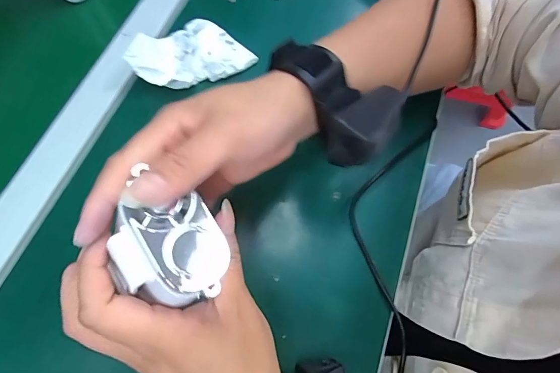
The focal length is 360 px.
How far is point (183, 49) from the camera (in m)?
0.342
